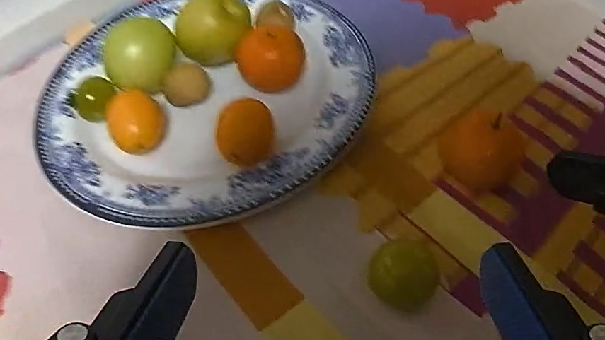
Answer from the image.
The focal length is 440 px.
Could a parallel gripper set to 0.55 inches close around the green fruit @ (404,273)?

no

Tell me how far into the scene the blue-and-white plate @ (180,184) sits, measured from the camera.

8.2 inches

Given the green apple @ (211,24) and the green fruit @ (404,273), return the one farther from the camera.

the green apple

